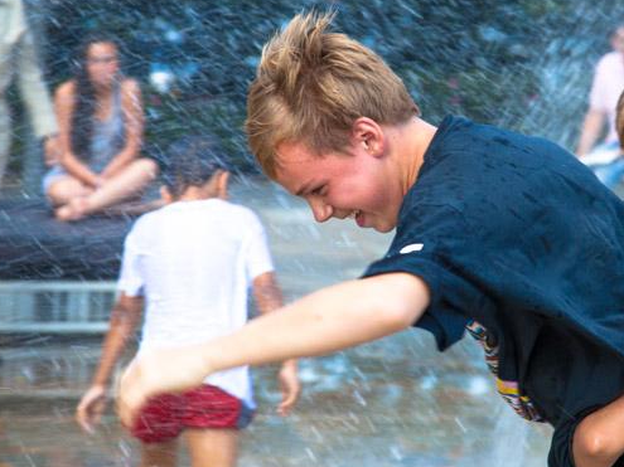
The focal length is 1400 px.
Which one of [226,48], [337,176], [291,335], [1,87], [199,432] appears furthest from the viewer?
[226,48]

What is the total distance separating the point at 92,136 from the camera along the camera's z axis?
713 centimetres

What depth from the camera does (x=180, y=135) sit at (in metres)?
8.22

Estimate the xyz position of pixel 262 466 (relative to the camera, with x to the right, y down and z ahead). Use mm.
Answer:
(-176, 839, 5088)

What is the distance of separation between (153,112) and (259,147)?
6343 mm

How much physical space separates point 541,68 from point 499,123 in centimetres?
85

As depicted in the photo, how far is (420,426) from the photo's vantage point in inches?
220

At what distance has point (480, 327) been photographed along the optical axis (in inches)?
89.2

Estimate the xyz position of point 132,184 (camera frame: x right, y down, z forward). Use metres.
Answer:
(-0.91, -0.25, 7.18)

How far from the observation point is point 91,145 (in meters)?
7.09

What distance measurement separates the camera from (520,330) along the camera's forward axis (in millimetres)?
2101

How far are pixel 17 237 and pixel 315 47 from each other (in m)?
5.19

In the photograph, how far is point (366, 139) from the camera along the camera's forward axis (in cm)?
223

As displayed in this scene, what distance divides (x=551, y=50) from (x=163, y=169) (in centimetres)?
352

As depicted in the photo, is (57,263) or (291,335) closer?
(291,335)

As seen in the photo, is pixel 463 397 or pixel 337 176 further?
pixel 463 397

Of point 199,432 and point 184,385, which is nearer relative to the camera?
point 184,385

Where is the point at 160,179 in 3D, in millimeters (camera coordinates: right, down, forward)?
(-807, -291, 7532)

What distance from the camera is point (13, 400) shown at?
599cm

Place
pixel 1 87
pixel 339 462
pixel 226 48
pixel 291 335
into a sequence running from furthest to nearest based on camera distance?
pixel 226 48
pixel 1 87
pixel 339 462
pixel 291 335

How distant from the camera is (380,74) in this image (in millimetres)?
2250

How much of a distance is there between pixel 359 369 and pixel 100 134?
5.97ft

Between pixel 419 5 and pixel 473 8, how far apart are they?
15.8 inches
